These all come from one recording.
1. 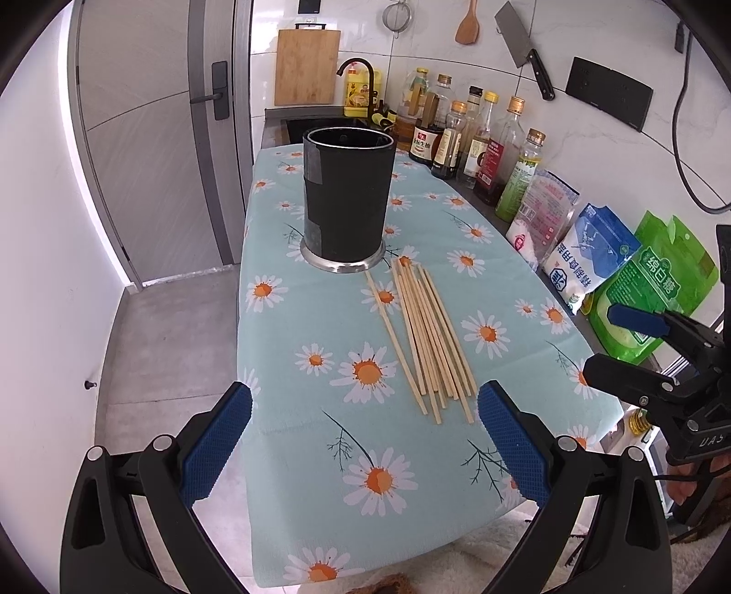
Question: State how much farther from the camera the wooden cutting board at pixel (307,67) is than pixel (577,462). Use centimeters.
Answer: 77.6

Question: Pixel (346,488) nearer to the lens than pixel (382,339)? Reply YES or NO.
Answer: YES

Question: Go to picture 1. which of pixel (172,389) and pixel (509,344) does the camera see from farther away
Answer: pixel (172,389)

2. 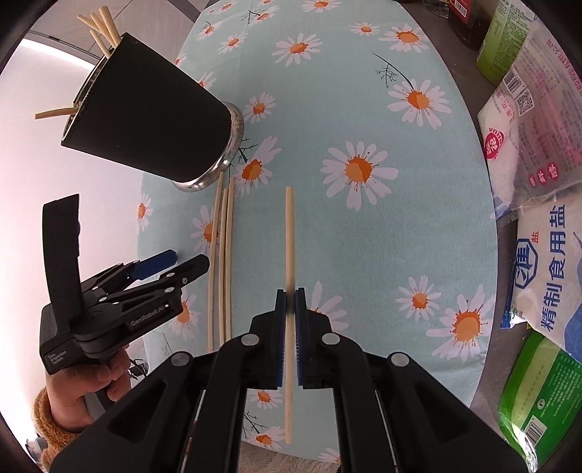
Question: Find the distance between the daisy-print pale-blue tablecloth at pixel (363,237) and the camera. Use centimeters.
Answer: 16.8

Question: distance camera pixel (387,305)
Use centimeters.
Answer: 15.9

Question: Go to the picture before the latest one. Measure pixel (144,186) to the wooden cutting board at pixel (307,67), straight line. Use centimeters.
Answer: 95.0

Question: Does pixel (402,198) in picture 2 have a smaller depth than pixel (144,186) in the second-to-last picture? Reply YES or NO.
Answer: YES

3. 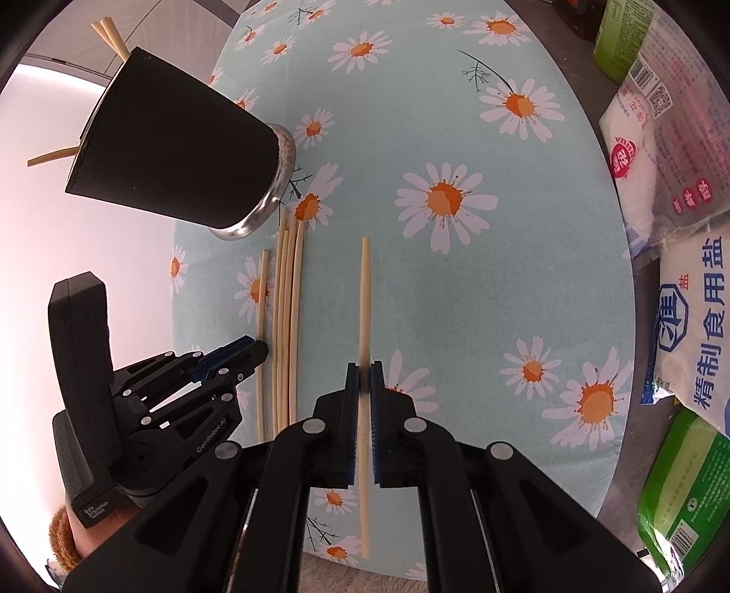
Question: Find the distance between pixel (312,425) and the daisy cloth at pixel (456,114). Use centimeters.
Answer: 20.2

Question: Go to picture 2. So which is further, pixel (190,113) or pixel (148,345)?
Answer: pixel (148,345)

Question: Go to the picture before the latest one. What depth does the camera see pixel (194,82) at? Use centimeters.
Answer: 15.4

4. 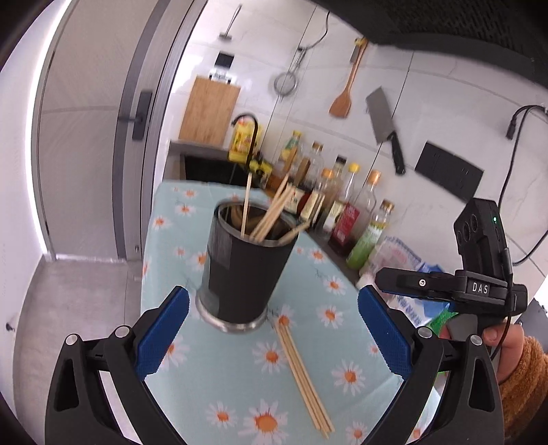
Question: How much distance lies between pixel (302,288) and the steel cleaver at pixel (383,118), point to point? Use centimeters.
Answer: 52.0

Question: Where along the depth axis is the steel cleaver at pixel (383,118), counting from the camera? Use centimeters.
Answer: 49.9

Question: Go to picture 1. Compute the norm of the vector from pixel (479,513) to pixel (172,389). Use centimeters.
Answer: 134.4

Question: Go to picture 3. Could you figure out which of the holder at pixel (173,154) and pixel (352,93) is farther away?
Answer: pixel (352,93)

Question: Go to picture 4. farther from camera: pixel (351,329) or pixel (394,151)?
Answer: pixel (394,151)

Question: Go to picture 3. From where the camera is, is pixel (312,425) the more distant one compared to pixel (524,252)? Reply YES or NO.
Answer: NO

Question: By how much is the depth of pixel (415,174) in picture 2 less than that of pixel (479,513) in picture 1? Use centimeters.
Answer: 3.0

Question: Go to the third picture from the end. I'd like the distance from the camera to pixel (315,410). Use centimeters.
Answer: 17.3

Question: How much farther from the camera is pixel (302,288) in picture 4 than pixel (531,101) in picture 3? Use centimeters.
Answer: 29.0

